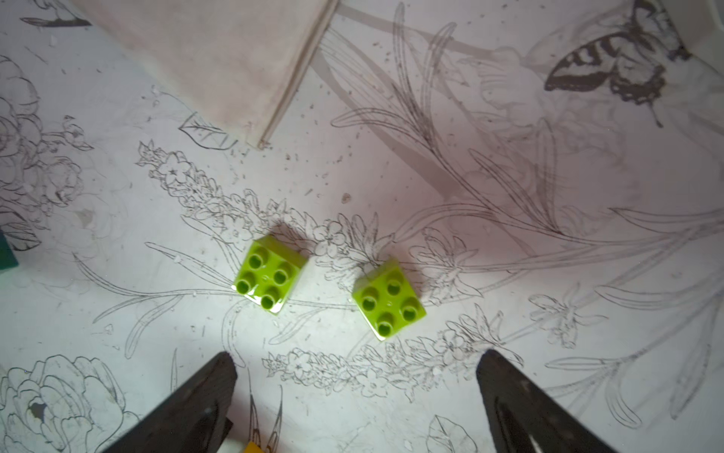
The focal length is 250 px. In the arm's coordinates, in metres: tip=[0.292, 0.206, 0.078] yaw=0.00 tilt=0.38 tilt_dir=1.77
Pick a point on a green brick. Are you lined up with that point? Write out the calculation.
Green brick: pixel (383, 293)
Where the gripper would land: (364, 311)
Gap right in the picture ≈ 0.011 m
Gap up in the picture ≈ 0.010 m
Picture right, in the arm's axes = (cos(yaw), sin(yaw)) = (cos(0.00), sin(0.00)) = (1.000, 0.000)
Picture up, in the arm's axes = (-sin(yaw), cos(yaw)) = (0.000, 1.000)
Move = gap right · picture right + gap up · picture up = 0.011 · (1.000, 0.000) + 0.010 · (0.000, 1.000) = (0.011, 0.010) m
Goal = tip + move = (0.292, 0.206) + (0.011, 0.010) = (0.303, 0.216) m
Distance to move = √(0.011² + 0.010²) = 0.015 m
Lined up (within 0.02 m)? 0.015 < 0.02, so yes
